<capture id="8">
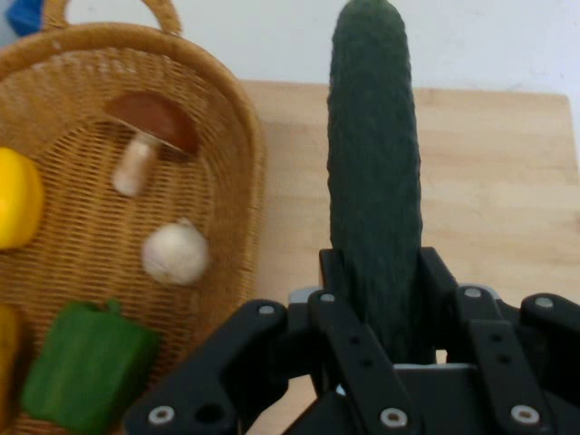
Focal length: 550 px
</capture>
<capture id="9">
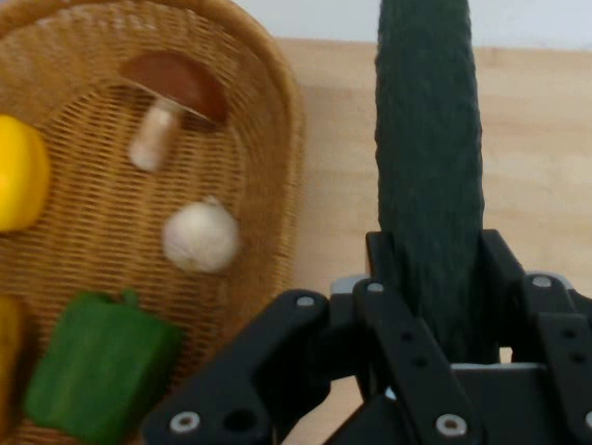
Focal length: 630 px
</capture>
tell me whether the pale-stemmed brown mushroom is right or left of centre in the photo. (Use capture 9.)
left
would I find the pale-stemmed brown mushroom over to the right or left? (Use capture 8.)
left
